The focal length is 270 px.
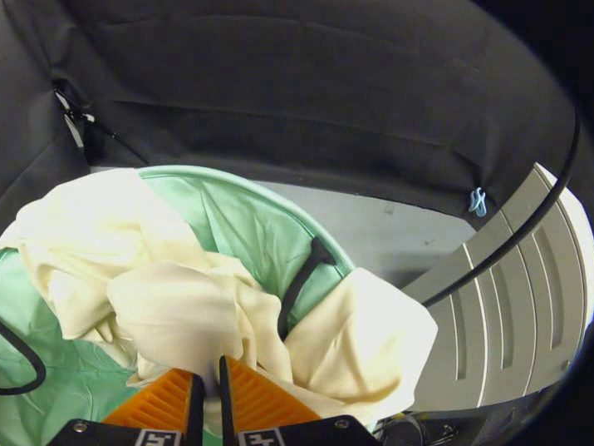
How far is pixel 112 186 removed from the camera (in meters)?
0.207

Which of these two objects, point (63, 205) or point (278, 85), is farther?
point (278, 85)

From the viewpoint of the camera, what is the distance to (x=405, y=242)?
930 millimetres

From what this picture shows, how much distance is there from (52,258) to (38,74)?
712 mm

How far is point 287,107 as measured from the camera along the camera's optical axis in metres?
0.725

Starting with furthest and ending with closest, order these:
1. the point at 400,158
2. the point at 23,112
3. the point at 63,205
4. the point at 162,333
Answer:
1. the point at 400,158
2. the point at 23,112
3. the point at 63,205
4. the point at 162,333

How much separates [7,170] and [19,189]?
0.079 m

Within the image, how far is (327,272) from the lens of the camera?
21.8 centimetres

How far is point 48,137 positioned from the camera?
491 millimetres

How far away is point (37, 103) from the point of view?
0.398 meters

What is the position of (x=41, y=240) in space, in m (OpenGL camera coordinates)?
(-0.241, -0.015, -0.167)

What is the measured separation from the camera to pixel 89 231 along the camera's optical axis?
193 millimetres

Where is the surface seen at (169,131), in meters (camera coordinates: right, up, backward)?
(-0.404, 0.362, -0.775)

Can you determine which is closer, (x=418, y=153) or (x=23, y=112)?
(x=23, y=112)

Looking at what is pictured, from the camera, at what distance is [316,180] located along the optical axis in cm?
96.7

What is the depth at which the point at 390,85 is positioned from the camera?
0.640 metres

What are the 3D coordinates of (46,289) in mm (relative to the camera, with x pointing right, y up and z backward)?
(-249, -77, -171)

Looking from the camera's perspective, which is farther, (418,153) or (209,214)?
(418,153)

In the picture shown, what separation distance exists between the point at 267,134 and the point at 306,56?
32.9cm

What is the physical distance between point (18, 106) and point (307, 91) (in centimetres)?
82.5

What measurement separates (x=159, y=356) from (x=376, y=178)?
98.5cm

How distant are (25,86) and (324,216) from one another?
1.054 m

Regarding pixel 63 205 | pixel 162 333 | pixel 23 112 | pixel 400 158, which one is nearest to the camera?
pixel 162 333
